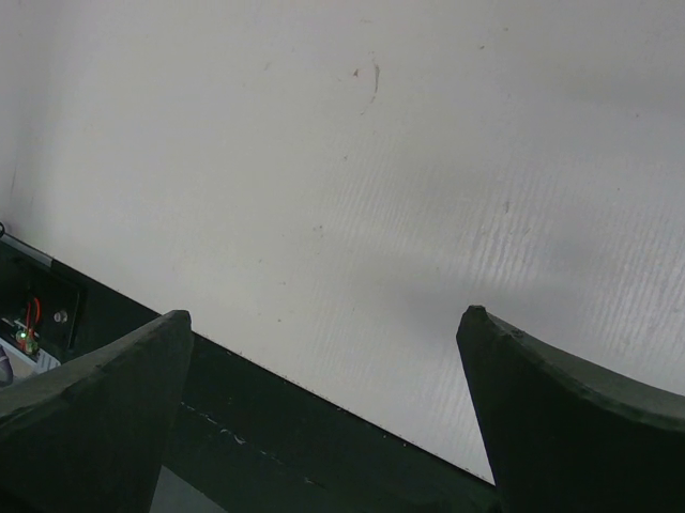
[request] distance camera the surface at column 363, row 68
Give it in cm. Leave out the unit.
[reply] 32.9
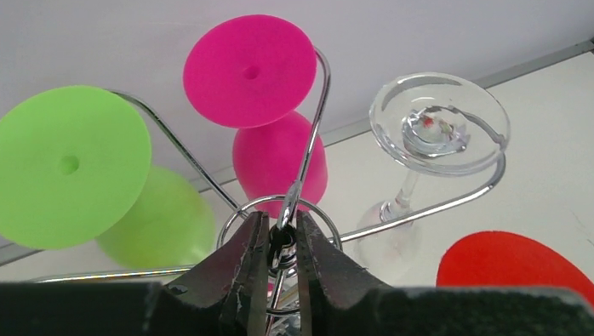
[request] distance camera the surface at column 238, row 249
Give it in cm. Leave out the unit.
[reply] 9.9
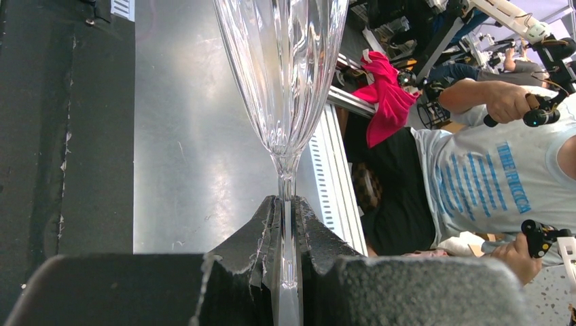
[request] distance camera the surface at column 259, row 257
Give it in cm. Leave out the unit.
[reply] 7.3
